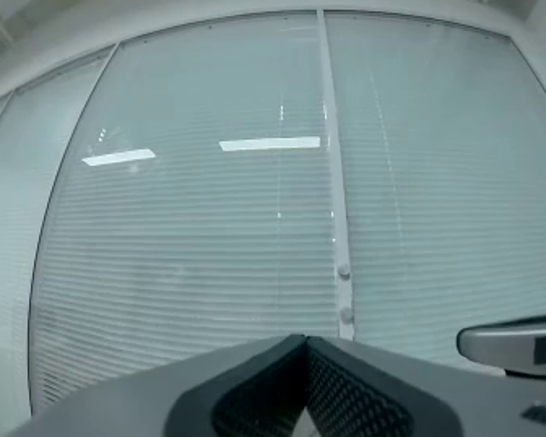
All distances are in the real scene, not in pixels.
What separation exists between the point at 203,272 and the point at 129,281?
0.23m

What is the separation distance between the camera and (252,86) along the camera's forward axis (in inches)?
32.49

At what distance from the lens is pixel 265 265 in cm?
62.0

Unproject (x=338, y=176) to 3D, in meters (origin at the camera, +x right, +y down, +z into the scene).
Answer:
(0.184, -0.120, 0.668)

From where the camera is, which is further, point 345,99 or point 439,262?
point 345,99

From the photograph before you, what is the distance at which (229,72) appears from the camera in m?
0.87

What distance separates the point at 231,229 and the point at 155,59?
0.91 m

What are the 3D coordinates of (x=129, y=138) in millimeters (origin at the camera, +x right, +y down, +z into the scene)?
(-523, -285, 814)

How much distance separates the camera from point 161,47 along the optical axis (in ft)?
3.24

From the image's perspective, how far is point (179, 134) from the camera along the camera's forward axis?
2.594 feet

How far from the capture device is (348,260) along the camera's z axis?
1.936ft

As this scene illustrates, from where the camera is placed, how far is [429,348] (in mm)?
497

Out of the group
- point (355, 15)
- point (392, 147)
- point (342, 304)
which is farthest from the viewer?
point (355, 15)

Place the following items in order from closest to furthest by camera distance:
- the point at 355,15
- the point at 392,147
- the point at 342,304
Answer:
the point at 342,304 < the point at 392,147 < the point at 355,15

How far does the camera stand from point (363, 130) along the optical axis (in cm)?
71.6

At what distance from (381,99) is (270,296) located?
733mm

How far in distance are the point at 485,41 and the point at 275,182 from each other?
1375mm

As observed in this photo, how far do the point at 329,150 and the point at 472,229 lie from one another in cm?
48.7

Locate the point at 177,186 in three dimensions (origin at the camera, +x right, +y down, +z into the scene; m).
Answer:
(-0.288, -0.098, 0.725)

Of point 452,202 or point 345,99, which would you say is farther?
point 345,99

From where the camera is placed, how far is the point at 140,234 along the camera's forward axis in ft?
2.26

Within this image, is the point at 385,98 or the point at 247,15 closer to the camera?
the point at 385,98

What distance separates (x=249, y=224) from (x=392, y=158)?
1.532ft
